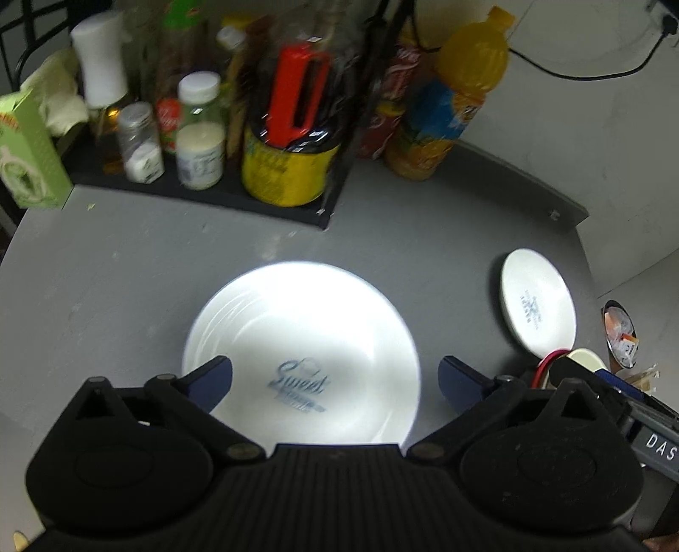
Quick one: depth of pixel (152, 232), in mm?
300
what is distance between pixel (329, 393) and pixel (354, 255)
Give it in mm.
157
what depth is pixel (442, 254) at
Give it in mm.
397
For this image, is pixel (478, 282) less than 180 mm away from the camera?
no
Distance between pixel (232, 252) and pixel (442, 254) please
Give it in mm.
262
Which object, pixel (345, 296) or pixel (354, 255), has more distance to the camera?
pixel (354, 255)
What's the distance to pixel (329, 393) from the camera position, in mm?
277
